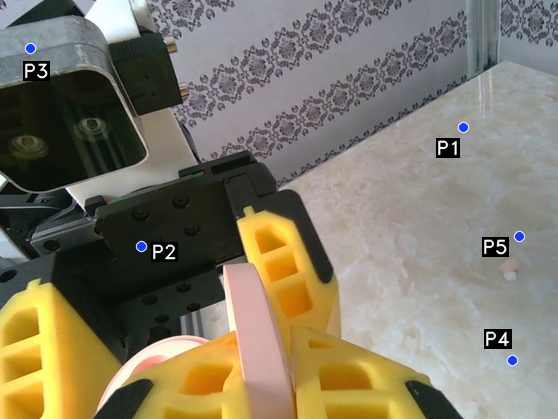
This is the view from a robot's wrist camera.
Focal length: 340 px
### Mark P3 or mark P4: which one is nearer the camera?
Mark P3.

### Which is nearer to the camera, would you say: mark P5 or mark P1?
Mark P5.

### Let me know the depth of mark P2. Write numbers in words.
Fourteen centimetres.

